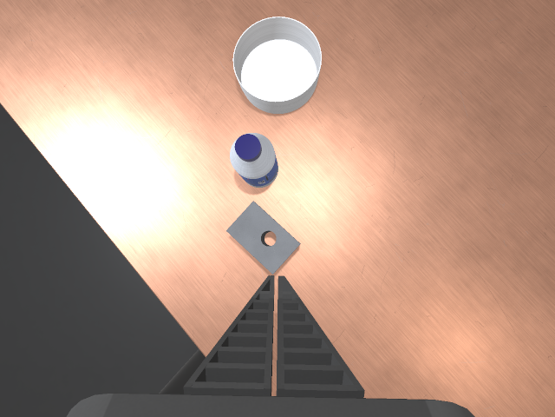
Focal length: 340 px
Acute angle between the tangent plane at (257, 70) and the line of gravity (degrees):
90°
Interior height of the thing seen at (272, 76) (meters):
0.050 metres
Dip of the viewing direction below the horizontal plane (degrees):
84°
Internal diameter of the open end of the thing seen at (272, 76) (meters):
0.122 metres
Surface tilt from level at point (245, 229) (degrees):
0°
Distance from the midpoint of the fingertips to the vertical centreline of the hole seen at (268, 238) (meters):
0.037 metres
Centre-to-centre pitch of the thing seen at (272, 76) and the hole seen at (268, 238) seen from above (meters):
0.250 metres
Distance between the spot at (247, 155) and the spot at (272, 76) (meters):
0.199 metres
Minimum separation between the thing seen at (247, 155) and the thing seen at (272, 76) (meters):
0.057 metres
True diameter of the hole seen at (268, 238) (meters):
0.021 metres
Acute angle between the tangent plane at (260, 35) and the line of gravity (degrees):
3°
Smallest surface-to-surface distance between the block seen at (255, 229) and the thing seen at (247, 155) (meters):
0.025 metres
